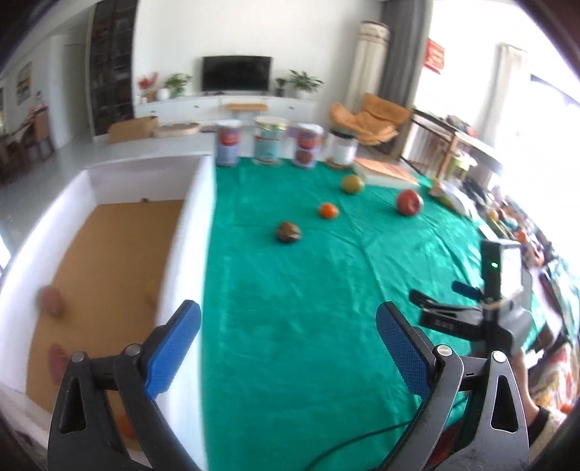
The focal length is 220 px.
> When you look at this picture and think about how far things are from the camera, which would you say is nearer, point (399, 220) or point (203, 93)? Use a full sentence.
Comparing how far point (399, 220) and point (203, 93) are from the camera, the nearer is point (399, 220).
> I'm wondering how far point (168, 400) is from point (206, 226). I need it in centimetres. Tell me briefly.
As the crow flies, point (206, 226) to point (168, 400) is 28.4cm.
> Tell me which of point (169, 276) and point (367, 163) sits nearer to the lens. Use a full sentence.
Of point (169, 276) and point (367, 163), the lower depth value goes to point (169, 276).
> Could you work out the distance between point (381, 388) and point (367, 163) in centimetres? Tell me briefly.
Measured point to point, point (381, 388) and point (367, 163) are 60.2cm apart.
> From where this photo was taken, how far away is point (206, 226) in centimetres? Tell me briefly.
The camera depth at point (206, 226) is 35.2cm.
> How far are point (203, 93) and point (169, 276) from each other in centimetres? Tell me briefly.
Point (203, 93) and point (169, 276) are 296.2cm apart.
